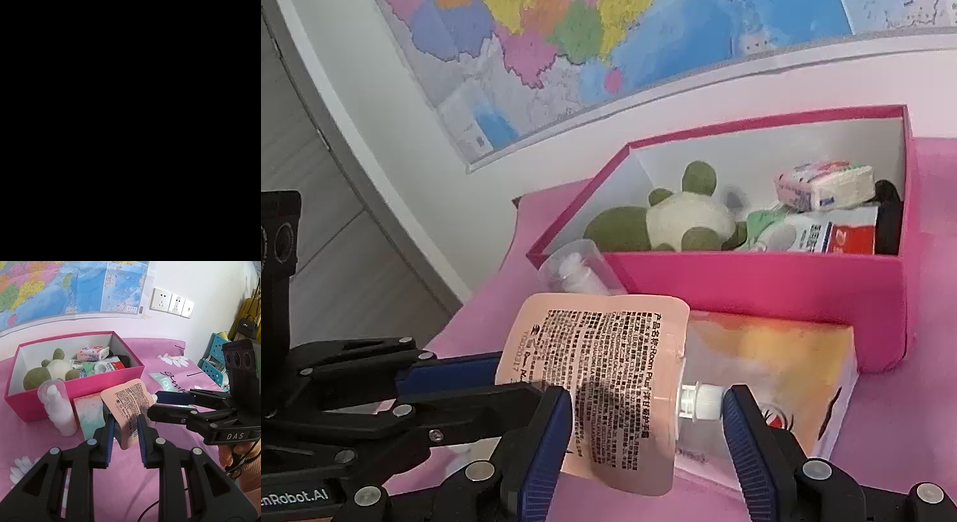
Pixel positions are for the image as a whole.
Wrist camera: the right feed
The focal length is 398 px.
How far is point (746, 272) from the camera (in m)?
0.201
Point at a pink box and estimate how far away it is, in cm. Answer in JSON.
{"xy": [743, 284], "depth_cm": 20.9}
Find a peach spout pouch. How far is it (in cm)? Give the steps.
Pixel: (608, 356)
Endpoints: (580, 476), (597, 295)
Apparent span = √((597 − 580)² + (476 − 295)²) = 182 px
True span ≈ 6.7 cm
Depth = focal length × true span ÷ apparent span = 398 × 6.7 ÷ 182 = 14.7 cm
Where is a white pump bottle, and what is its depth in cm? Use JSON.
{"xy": [576, 268], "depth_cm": 23.6}
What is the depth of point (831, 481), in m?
0.067
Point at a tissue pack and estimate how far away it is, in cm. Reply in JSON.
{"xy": [775, 356], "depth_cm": 18.8}
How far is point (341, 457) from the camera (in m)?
0.080
